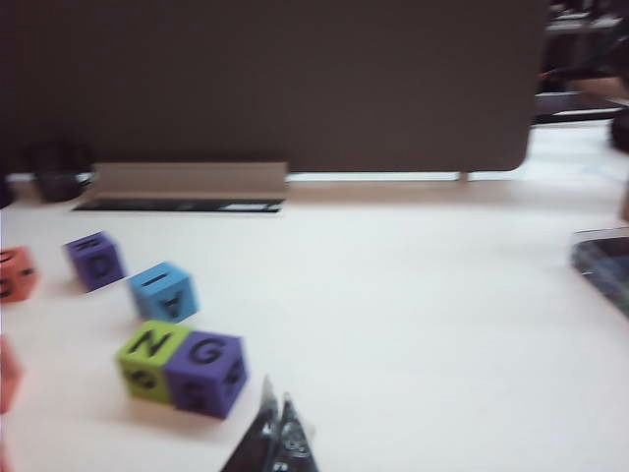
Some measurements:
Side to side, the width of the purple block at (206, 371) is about 2.8 inches.
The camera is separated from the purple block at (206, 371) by 14.3 inches.
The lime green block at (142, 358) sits 14.9 inches from the camera.
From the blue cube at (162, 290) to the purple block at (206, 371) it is 5.5 inches.
